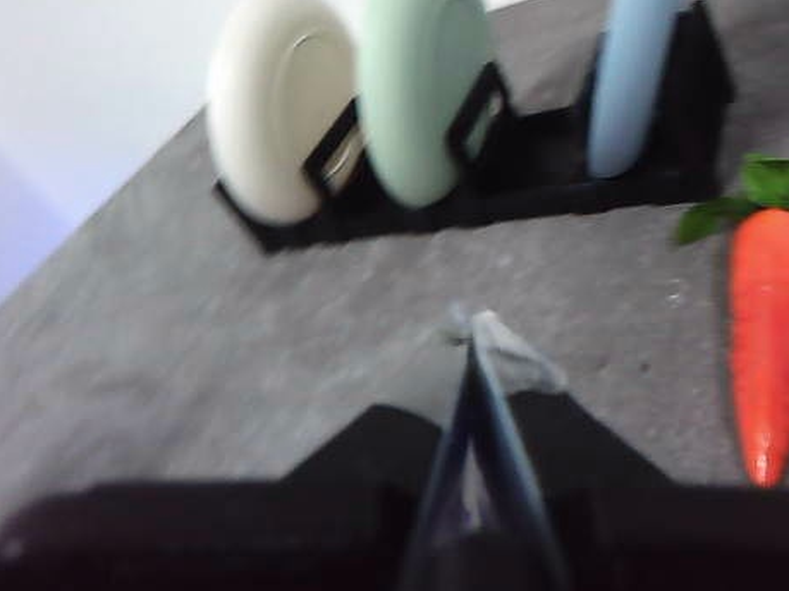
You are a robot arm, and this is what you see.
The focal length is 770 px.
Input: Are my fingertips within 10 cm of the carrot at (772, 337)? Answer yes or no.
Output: No
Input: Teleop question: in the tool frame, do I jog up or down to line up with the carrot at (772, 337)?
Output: Down
